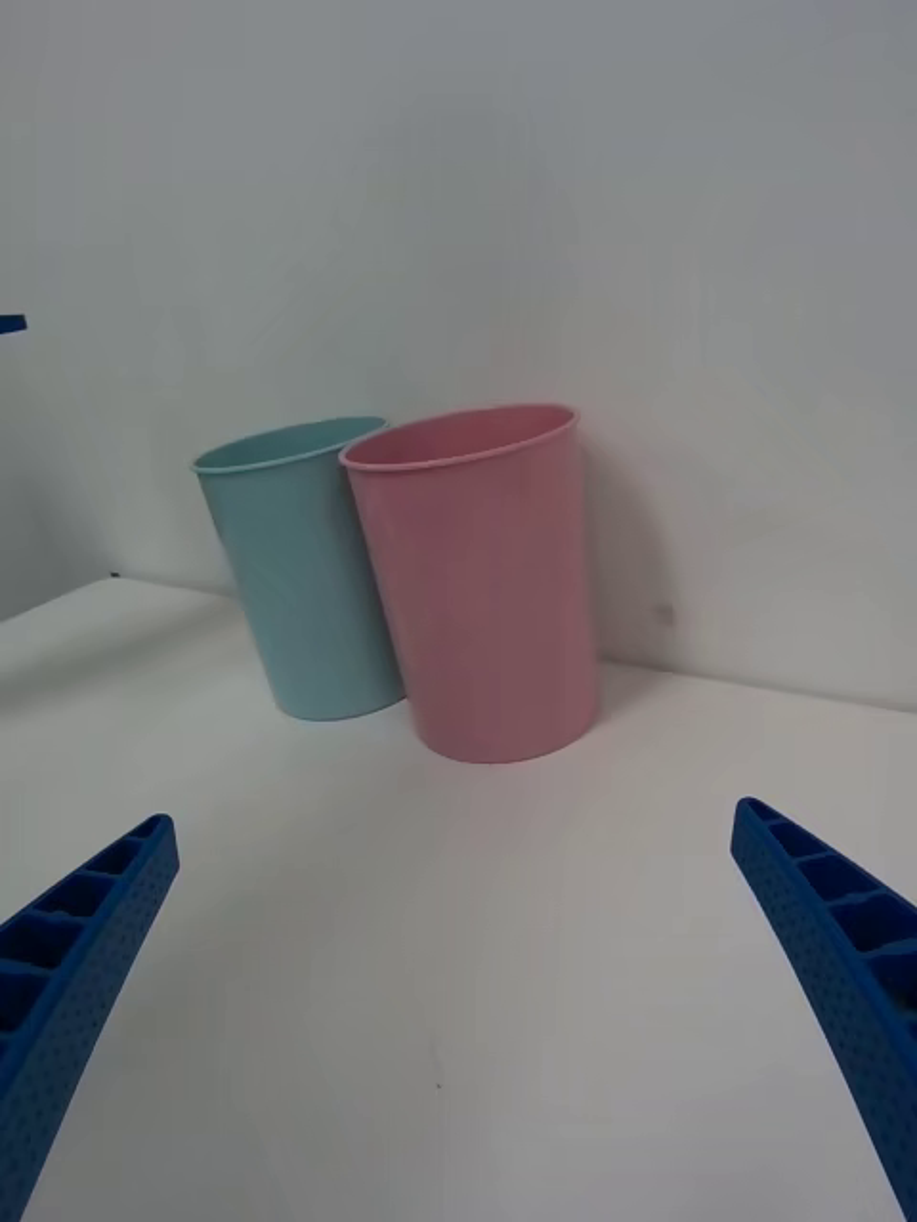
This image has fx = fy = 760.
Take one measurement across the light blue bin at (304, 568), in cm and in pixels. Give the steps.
True size ≈ 26.9 cm
Edge pixels: (289, 426), (306, 719)
Size in pixels = √((306 − 289)² + (719 − 426)²) = 293 px
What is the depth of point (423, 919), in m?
0.41
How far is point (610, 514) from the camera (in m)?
0.58
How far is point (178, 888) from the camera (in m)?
0.47
